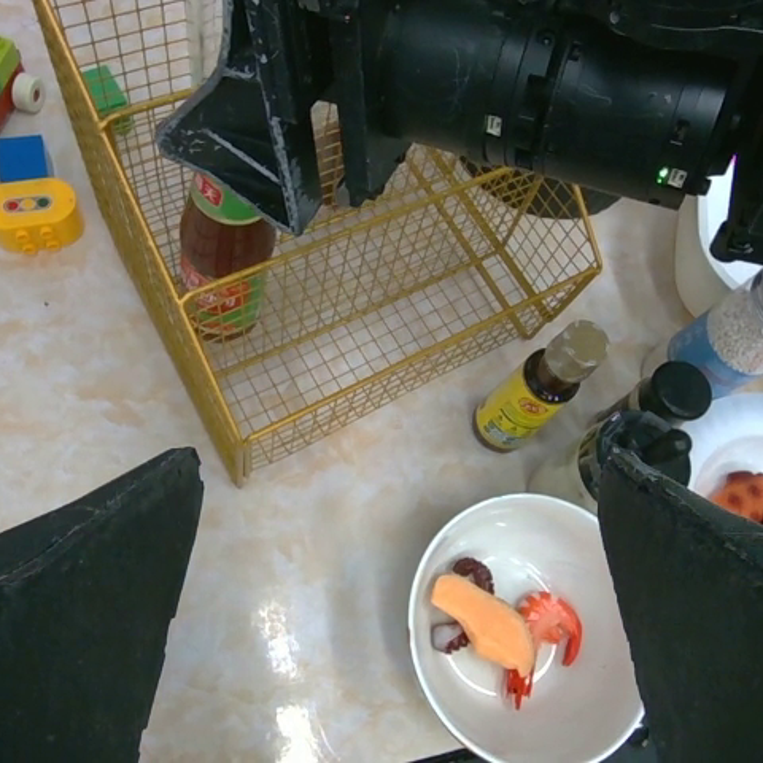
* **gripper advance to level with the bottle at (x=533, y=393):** 7.2 inches
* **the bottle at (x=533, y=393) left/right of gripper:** right
